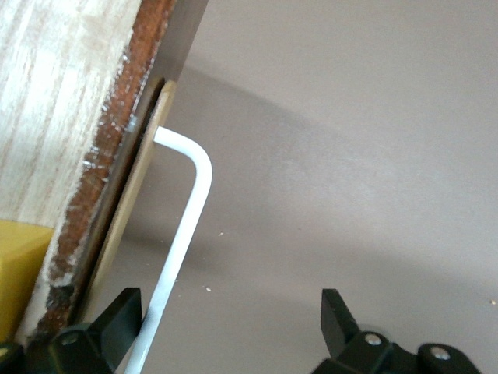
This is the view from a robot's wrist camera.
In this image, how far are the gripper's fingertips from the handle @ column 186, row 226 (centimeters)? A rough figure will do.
6 centimeters

